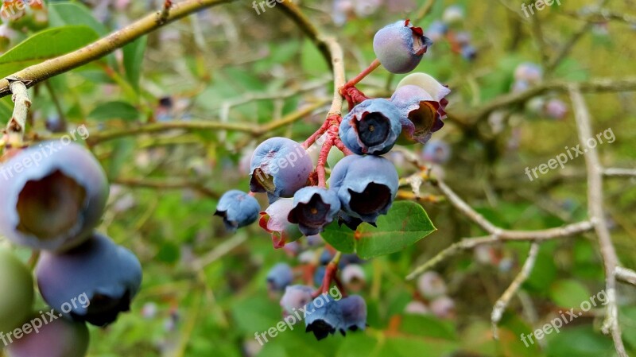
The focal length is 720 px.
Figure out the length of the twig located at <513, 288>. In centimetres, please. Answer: 2.4
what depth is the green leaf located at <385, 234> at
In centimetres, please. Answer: 15.2
